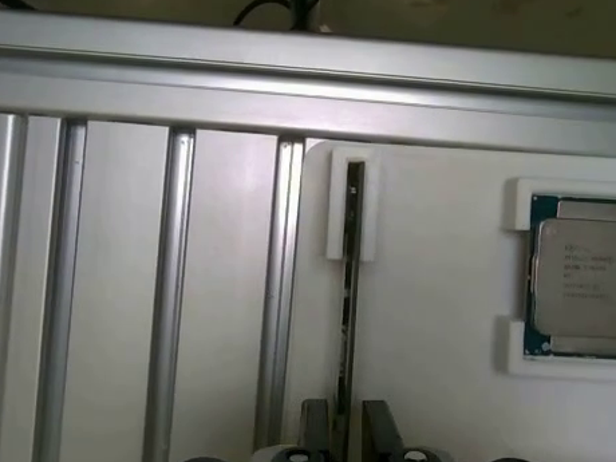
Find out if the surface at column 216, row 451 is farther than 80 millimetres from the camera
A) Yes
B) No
A)
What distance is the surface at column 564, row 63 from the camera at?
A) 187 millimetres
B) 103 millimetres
A)
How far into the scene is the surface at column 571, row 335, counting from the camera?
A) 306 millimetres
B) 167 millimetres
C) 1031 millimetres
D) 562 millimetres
B)
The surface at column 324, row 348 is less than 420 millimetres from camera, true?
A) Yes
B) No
A)
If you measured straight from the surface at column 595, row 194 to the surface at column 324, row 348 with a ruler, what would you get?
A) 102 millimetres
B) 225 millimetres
A)
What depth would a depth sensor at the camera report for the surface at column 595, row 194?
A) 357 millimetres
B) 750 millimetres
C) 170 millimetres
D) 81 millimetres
C)
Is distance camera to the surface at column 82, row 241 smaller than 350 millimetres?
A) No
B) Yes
B)
